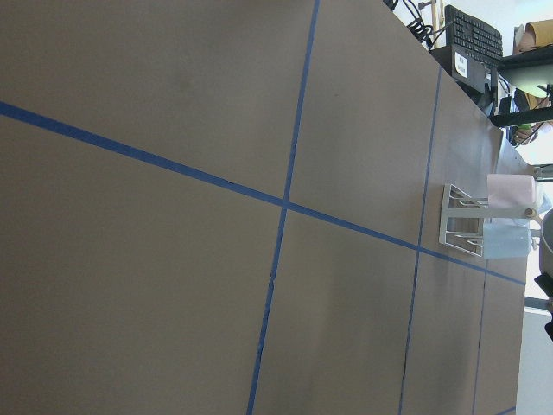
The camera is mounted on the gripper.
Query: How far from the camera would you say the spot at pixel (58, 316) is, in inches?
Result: 13.5
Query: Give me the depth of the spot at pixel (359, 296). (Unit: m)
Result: 0.661
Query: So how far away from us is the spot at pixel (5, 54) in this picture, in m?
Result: 0.314
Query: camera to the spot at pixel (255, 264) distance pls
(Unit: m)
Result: 0.500
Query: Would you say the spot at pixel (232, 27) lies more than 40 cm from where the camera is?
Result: yes
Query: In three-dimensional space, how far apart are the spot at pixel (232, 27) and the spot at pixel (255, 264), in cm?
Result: 28.5
